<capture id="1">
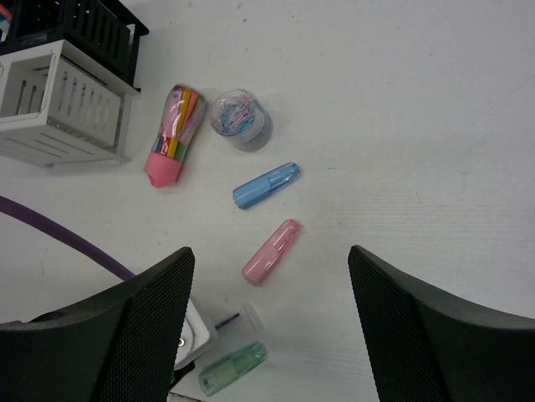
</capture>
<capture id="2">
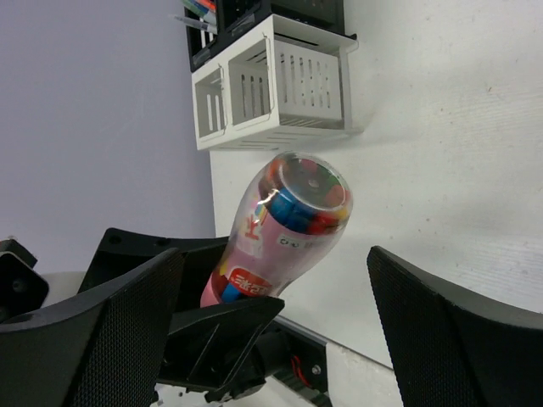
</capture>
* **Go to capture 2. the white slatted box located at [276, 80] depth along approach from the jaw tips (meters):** 0.216
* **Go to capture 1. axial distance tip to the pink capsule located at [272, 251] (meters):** 0.113
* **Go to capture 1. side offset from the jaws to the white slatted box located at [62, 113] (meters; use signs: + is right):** -0.246
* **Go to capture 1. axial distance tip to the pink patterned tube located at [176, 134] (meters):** 0.250
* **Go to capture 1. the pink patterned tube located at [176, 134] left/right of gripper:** left
